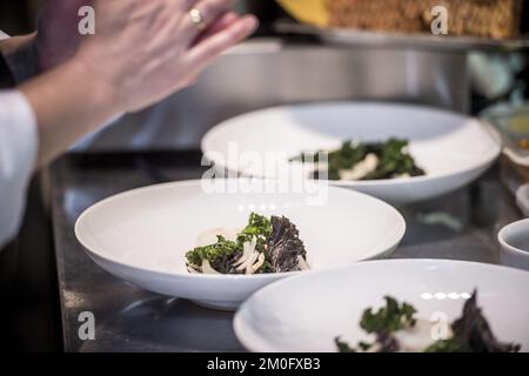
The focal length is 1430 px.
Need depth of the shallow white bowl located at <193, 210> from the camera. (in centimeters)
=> 120.2
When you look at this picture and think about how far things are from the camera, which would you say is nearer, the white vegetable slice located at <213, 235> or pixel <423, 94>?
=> white vegetable slice located at <213, 235>
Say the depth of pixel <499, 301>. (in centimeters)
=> 102.6
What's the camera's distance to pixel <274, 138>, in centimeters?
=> 148.8
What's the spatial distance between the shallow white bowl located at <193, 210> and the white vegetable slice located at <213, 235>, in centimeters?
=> 8.0
